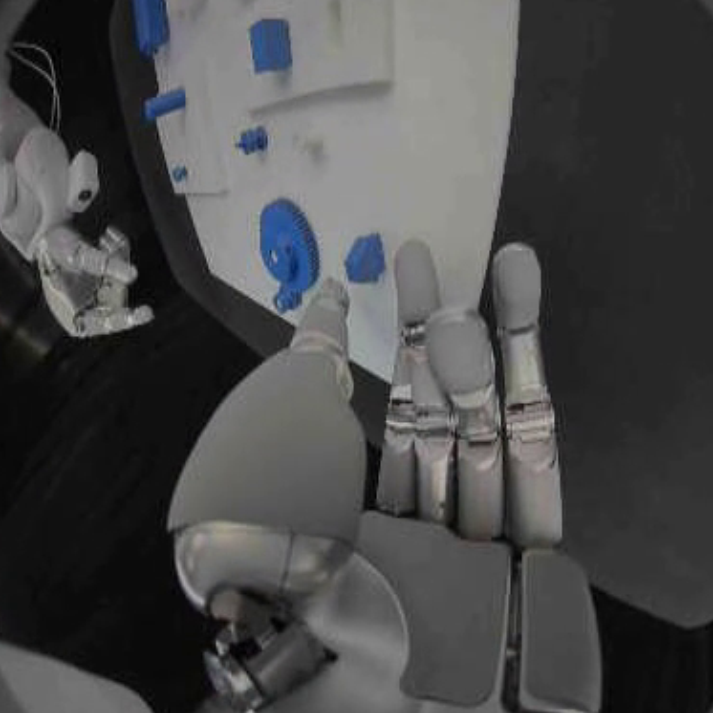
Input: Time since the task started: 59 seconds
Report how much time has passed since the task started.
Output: 59 seconds have passed since the task started.
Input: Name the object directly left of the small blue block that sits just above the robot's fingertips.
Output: It is a blue toothed gear.
Input: Range to the point at (488, 587) in centimetres?
Output: 6.1
Input: depth from camera for the point at (538, 216)
(Unit: centimetres)
Output: 9.8
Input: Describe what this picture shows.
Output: A grey robot hand with its palm in view reaches toward blue plastic parts on a white surface, with another robot hand visible at the left.
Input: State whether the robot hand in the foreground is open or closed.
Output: It is open.
Input: nearer the camera? the gear at pixel (285, 249) or the point at (159, 471)
Output: gear at pixel (285, 249)
